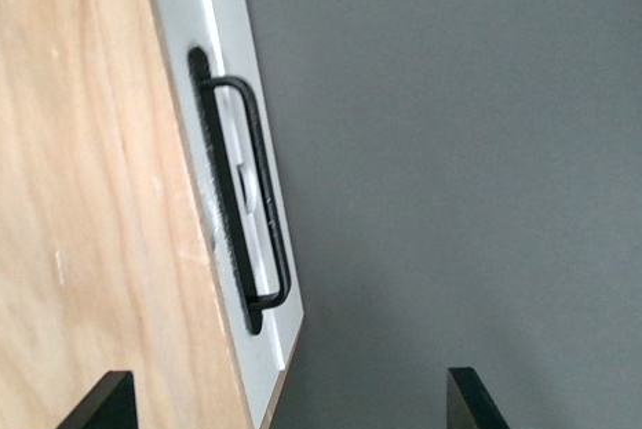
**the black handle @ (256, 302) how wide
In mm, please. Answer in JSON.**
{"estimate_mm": 35}

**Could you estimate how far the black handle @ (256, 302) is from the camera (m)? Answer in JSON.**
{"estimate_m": 0.388}

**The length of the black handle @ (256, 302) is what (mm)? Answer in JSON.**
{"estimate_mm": 167}

